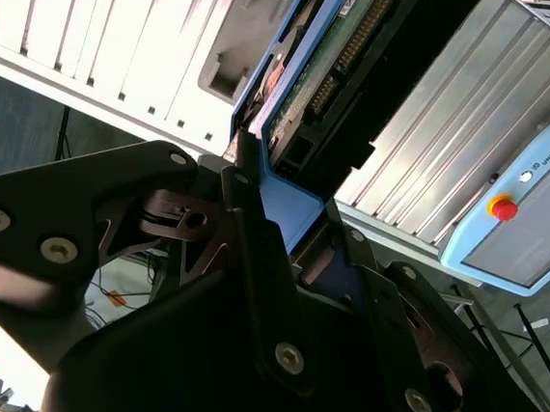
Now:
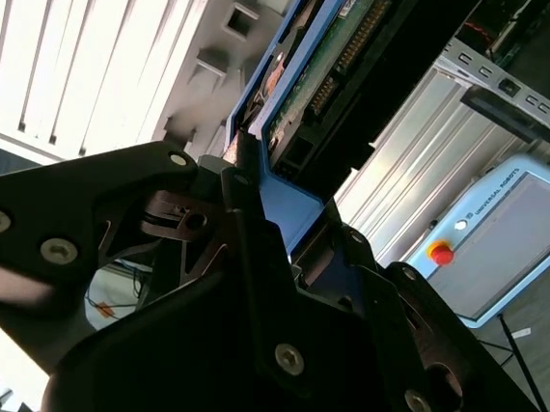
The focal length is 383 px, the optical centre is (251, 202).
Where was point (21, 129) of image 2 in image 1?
[57, 69]
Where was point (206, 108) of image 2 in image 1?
[260, 44]
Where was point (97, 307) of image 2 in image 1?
[109, 295]
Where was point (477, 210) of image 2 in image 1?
[544, 160]
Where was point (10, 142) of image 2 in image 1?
[43, 82]
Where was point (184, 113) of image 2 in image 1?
[236, 50]
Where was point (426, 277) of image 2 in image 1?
[483, 237]
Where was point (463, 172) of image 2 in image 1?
[527, 121]
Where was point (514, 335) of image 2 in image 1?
[533, 325]
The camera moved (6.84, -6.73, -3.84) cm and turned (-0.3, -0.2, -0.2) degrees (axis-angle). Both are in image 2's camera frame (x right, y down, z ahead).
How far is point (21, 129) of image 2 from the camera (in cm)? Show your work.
Match in image 1: (57, 69)
Lens distortion: small
With the camera's turn undone = (57, 69) rotated by (0.3, 0.2, 0.2) degrees = (59, 66)
Shift in y = 66 - 129 = -63 px
Pixels from centre = 66 - 202 = -136 px
Depth = (focal length × move down - pixels from centre × move ahead) / shift = (383 × (-6.73) - (-136) × (-3.84)) / (-63) = (-2577.59 - 522.24) / (-63) = -3099.83 / (-63) = 49.2 cm
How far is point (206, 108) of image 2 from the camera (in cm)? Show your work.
Match in image 1: (260, 44)
Lens distortion: small
With the camera's turn undone = (260, 44) rotated by (0.3, 0.2, 0.2) degrees = (262, 42)
Shift in y = 42 - 108 = -66 px
Pixels from centre = 42 - 202 = -160 px
Depth = (focal length × move down - pixels from centre × move ahead) / shift = (383 × (-6.73) - (-160) × (-3.84)) / (-66) = (-2577.59 - 614.4) / (-66) = -3191.99 / (-66) = 48.4 cm
